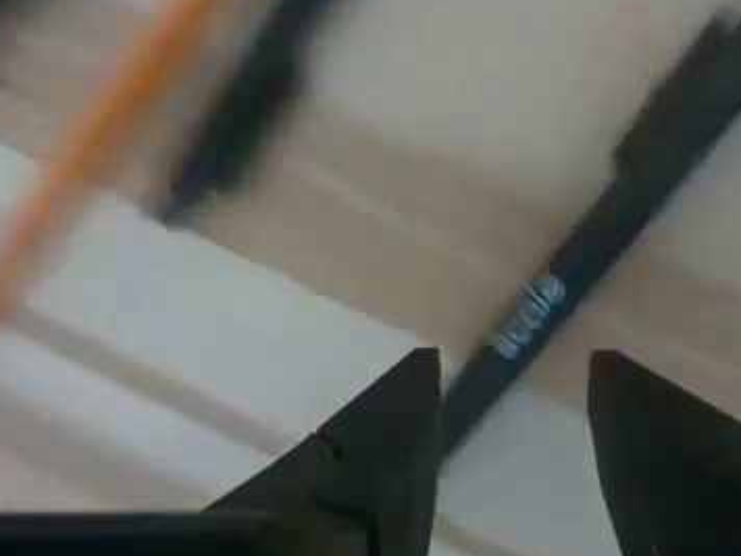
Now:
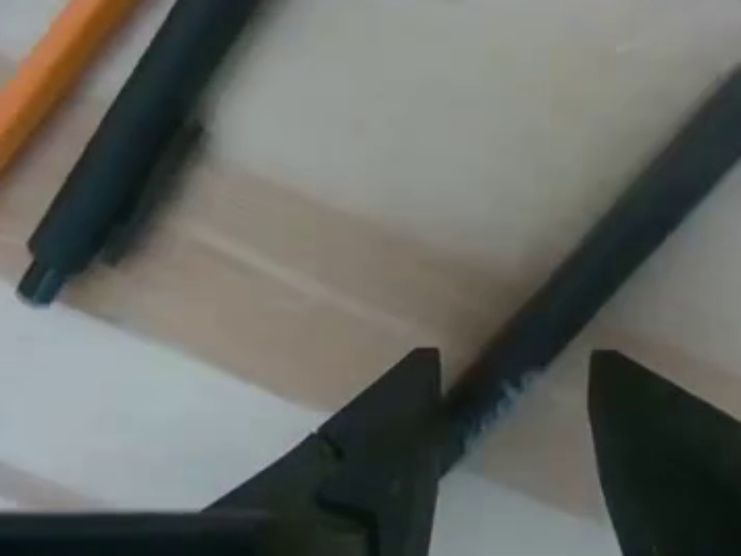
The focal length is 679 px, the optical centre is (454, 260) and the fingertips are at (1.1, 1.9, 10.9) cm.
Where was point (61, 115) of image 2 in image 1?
[189, 67]
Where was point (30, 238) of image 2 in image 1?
[161, 172]
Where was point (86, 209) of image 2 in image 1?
[204, 149]
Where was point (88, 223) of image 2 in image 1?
[206, 161]
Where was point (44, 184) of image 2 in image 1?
[173, 125]
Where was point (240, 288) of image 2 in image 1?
[332, 218]
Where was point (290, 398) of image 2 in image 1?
[374, 316]
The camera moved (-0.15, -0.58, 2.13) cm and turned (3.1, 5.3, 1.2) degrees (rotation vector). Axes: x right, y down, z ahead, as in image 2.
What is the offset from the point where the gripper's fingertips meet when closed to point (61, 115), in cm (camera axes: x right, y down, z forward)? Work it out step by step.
Same point in image 1: (189, 67)
Lens distortion: small
Corrected for the turn = (189, 67) rotated by (-3.1, -5.3, -1.2) degrees = (114, 105)
Shift in x = 114 - 61 = 53 px
Pixels from centre = 114 - 454 = -340 px
Depth = (focal length × move right - pixels from centre × move ahead) / shift = (679 × (-0.15) - (-340) × 2.13) / 53 = (-101.85 - (-724.2)) / 53 = 622.35 / 53 = 11.7 cm
Right of the camera = (x - centre x) × depth / focal length = (61 - 454) × 11.7 / 679 = -6.8 cm
Down from the camera = (y - centre y) × depth / focal length = (115 - 260) × 11.7 / 679 = -2.5 cm
From the fingertips = (right, down, depth) - fingertips = (-6.8, -2.5, 11.7) - (1.1, 1.9, 10.9) = (-7.9, -4.4, 0.8) cm
Between the fingers? no
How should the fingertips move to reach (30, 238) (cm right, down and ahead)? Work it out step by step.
Same point in image 1: (161, 172)
Lens distortion: small
Corrected for the turn = (161, 172) rotated by (-3.1, -5.3, -1.2) degrees = (84, 213)
Shift in x = 84 - 30 = 54 px
Pixels from centre = 84 - 454 = -370 px
Depth = (focal length × move right - pixels from centre × move ahead) / shift = (679 × (-0.15) - (-370) × 2.13) / 54 = (-101.85 - (-788.1)) / 54 = 686.25 / 54 = 12.7 cm
Right of the camera = (x - centre x) × depth / focal length = (30 - 454) × 12.7 / 679 = -7.9 cm
Down from the camera = (y - centre y) × depth / focal length = (238 - 260) × 12.7 / 679 = -0.4 cm
From the fingertips = (right, down, depth) - fingertips = (-7.9, -0.4, 12.7) - (1.1, 1.9, 10.9) = (-9.0, -2.3, 1.8) cm
Between the fingers? no
